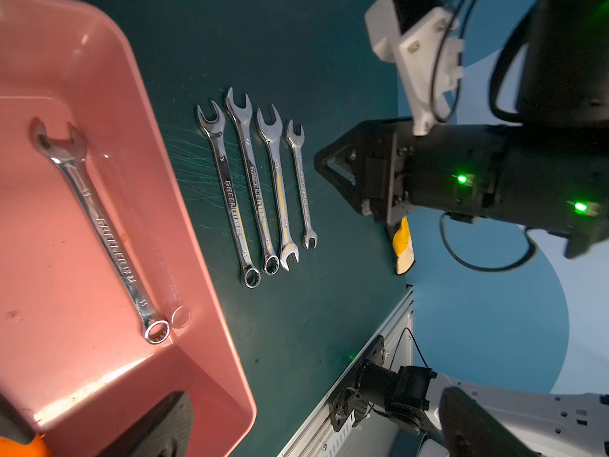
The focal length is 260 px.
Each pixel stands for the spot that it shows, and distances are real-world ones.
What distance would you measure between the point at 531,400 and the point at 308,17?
0.509 m

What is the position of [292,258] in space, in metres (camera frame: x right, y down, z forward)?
(-0.015, 0.036, 0.322)

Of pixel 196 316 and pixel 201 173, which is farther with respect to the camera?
pixel 201 173

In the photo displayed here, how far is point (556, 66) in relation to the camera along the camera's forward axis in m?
0.105

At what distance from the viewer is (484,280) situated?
1.838ft

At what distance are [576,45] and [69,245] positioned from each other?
277 mm

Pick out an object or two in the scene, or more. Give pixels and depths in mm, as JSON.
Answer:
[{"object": "silver wrench", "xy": [102, 233], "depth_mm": 179}]

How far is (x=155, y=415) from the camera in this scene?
0.254ft

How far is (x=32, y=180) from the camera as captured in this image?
0.156 metres

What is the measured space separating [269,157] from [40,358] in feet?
0.738

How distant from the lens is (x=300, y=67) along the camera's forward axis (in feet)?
1.009

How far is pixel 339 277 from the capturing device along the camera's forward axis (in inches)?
16.07

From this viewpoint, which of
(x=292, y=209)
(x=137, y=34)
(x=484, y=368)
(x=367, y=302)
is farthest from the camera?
(x=484, y=368)

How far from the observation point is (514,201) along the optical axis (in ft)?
0.462

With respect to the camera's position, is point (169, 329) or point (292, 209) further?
point (292, 209)

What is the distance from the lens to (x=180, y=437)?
85 millimetres

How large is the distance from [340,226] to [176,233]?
27.6 cm

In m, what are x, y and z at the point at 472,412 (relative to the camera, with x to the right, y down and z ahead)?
(0.048, 0.049, 0.069)
